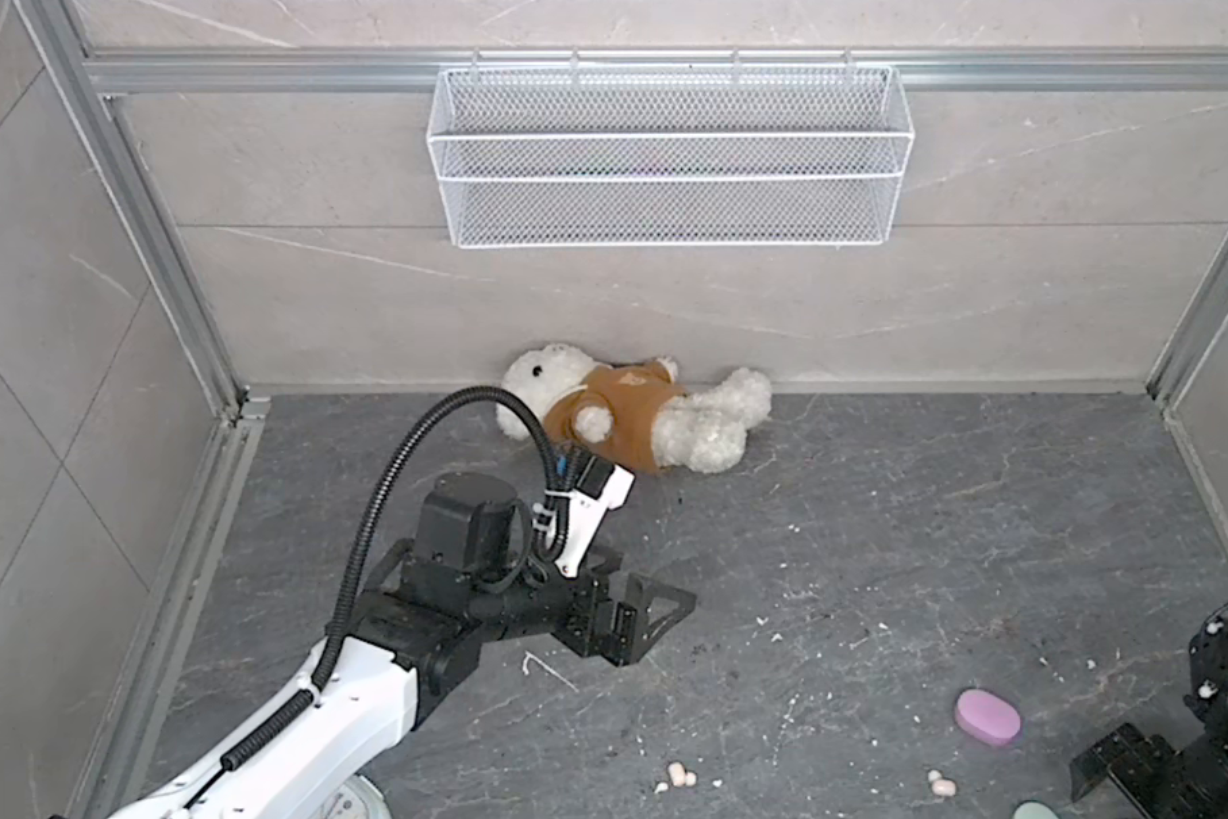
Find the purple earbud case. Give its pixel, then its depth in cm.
(982, 714), 93.4 cm
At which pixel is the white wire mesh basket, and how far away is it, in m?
(536, 169), 1.025 m
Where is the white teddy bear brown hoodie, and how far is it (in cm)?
(638, 414), 108.3 cm
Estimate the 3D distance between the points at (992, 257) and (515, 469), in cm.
59.9
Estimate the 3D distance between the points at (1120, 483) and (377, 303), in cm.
89.6
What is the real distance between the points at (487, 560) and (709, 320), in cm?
61.0
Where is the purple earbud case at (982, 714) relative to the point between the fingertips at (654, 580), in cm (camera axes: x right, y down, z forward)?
31.2, 14.0, 12.0
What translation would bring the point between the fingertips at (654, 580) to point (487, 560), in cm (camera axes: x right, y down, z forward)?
-11.3, -2.9, -14.8
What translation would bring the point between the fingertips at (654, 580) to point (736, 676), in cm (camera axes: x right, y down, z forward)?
8.2, 11.4, 16.9
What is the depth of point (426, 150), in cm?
86.9
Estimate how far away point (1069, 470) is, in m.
1.159
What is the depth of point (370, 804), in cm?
86.4
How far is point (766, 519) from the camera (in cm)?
111.1
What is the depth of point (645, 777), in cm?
91.6
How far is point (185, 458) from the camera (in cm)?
120.2
